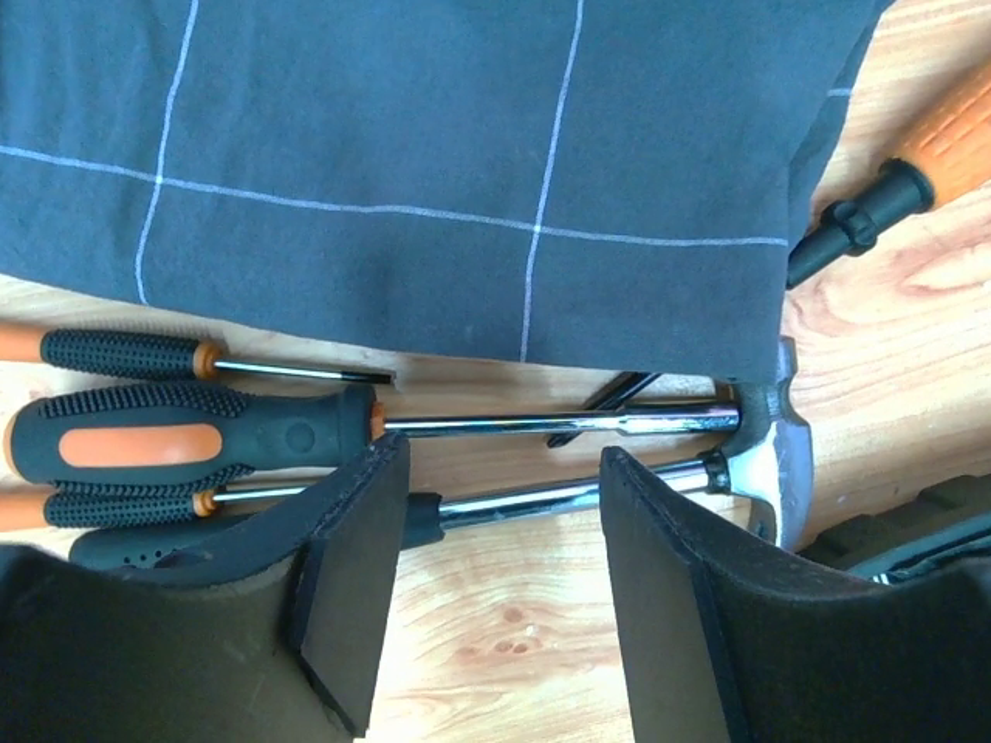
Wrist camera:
I want to know the distance between the gripper fingertips and the screwdriver at pixel column 126, row 355. Reply in plain English. Distance from the fingertips to the screwdriver at pixel column 126, row 355: 0.109 meters.
Left or right of the claw is the grey checked cloth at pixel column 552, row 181? Reply in plain English. To bring the tool in line with the grey checked cloth, nudge it right.
How far past the fingertips, in the pointing direction, is the grey checked cloth? Reply in plain English. In the gripper's forward direction, the gap from the tips to the grey checked cloth measures 0.049 meters.
